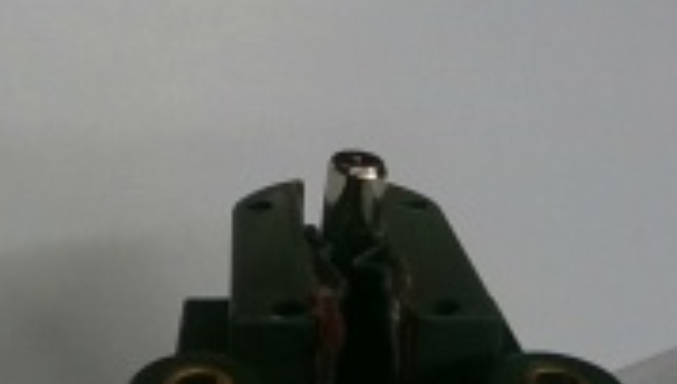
What's the distance to the point at (32, 43) from the camera position?
A) 15.6cm
B) 9.2cm
C) 5.4cm
D) 26.7cm
-> A
How far from the camera would you say the point at (663, 203) is?
A) 21.5cm
B) 10.6cm
-> A
Order the point at (85, 271) and the point at (397, 283) by distance to the camera: which is closest?
A) the point at (85, 271)
B) the point at (397, 283)
-> B
depth from camera for the point at (637, 24)
A) 123.8cm
B) 56.7cm
C) 25.9cm
-> C
